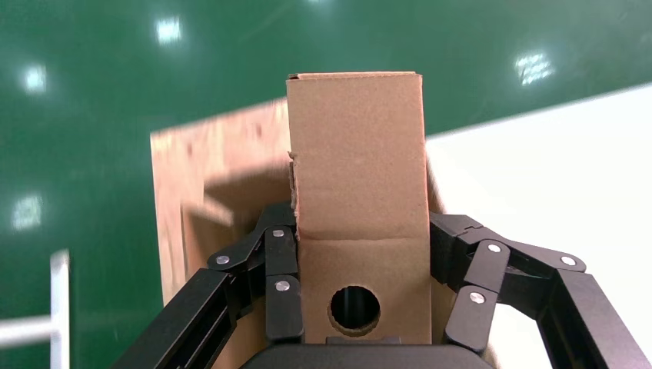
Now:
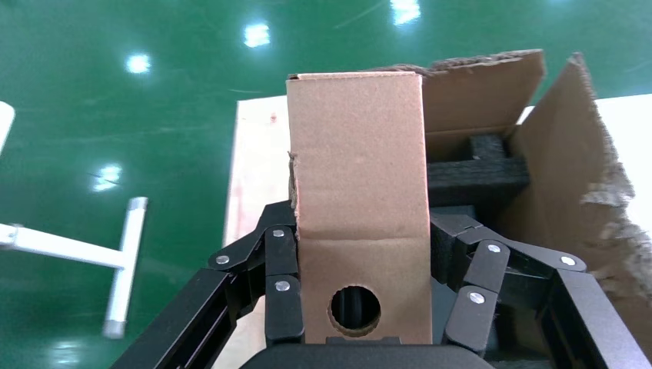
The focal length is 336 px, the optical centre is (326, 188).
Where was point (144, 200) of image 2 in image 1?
[65, 253]
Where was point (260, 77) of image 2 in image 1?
[169, 103]
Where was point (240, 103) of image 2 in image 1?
[153, 134]
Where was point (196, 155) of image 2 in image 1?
[115, 196]
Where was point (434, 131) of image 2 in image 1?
hidden
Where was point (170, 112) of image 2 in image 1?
[76, 153]
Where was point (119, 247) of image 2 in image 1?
[47, 309]
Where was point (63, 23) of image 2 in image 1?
out of view
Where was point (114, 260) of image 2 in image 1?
[42, 326]
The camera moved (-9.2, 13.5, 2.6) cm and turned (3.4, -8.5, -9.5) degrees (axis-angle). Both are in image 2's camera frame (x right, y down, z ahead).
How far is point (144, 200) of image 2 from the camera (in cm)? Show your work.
Same point in image 1: (65, 253)
Lens distortion: small
Without the rotation = (65, 253) rotated by (-3.4, 8.5, 9.5) degrees = (127, 230)
Shift in y = 230 - 200 = 30 px
Pixels from centre = 230 - 188 = 42 px
Depth = (focal length · move down - pixels from centre · move ahead) / shift = (336 · 13.5 - 42 · 2.6) / 30 = (4536 - 109.2) / 30 = 4426.8 / 30 = 147.6 cm
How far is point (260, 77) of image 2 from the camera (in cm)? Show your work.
Same point in image 1: (169, 103)
Lens distortion: small
Without the rotation = (169, 103) rotated by (-3.4, 8.5, 9.5) degrees = (241, 109)
Shift in y = 109 - 77 = 32 px
Pixels from centre = 109 - 188 = -79 px
Depth = (focal length · move down - pixels from centre · move ahead) / shift = (336 · 13.5 - (-79) · 2.6) / 32 = (4536 - (-205.4)) / 32 = 4741.4 / 32 = 148.2 cm
